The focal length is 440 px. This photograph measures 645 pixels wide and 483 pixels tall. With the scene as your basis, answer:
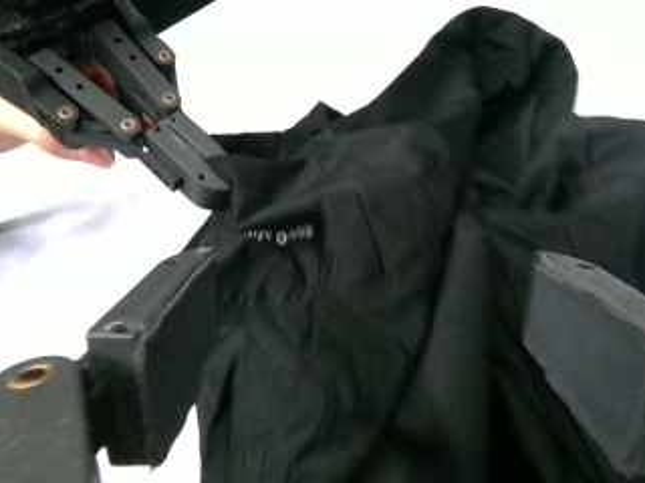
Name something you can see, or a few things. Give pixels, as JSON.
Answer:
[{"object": "small white printed label", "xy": [283, 236]}, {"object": "garment", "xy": [466, 202]}]

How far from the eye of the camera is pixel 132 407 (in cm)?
6.4

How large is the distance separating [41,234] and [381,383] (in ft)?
0.914

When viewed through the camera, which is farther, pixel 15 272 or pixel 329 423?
pixel 15 272

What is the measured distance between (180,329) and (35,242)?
0.987 ft

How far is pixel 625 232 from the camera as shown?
0.556 ft

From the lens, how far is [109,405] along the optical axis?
0.064 m

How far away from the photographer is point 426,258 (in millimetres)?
177

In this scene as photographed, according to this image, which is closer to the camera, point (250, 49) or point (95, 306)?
point (95, 306)

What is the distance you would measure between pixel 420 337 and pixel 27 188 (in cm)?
35.2

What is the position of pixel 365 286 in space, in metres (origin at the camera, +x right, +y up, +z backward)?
(0.018, -0.018, -0.178)

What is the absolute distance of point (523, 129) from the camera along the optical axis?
215 millimetres

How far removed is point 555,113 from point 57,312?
296mm

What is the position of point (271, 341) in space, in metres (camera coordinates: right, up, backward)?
(-0.021, -0.042, -0.184)

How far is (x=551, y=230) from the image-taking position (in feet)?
0.586

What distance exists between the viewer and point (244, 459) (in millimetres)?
166

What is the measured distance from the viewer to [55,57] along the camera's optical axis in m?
0.177

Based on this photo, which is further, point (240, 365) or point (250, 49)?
point (250, 49)
